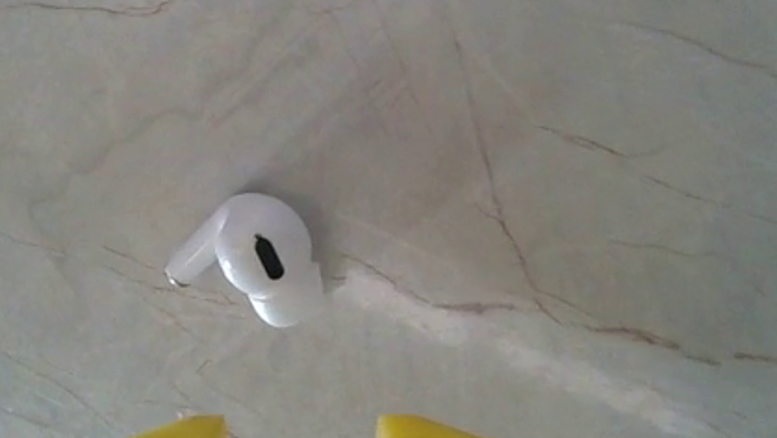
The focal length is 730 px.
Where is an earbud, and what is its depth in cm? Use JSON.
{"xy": [256, 240], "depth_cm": 12.2}
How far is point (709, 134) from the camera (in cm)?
9.3
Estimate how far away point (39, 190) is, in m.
0.154
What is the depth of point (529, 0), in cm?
9.9
